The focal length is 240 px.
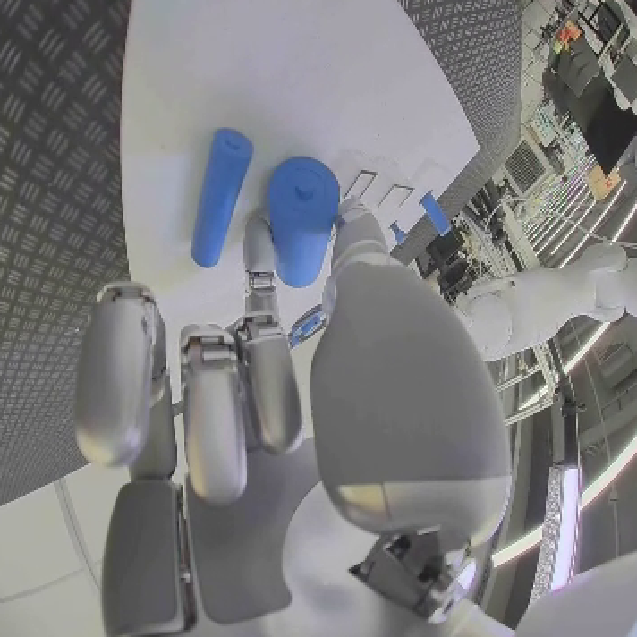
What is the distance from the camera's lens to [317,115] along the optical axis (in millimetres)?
90

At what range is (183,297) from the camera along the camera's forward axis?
0.435 feet

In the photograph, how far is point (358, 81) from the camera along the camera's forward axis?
0.087 meters

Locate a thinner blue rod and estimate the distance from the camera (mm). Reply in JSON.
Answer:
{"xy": [220, 195], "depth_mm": 75}

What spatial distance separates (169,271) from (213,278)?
0.109 feet

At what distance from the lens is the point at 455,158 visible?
235 millimetres

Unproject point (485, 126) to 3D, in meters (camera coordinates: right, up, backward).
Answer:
(0.212, 0.187, -0.220)

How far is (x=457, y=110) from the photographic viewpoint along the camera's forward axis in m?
0.155

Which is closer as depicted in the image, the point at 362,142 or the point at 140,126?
the point at 140,126

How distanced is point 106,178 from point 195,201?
37mm

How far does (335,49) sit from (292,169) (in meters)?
0.047

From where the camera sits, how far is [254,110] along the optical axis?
0.072m

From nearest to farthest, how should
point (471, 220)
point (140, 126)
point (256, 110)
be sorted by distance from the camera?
point (140, 126) → point (256, 110) → point (471, 220)

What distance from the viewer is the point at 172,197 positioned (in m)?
0.078

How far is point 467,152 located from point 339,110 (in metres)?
0.261

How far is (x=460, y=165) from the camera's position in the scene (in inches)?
10.62

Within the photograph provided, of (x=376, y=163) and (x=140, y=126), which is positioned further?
(x=376, y=163)

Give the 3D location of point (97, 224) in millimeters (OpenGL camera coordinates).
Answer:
(-83, 27, -64)
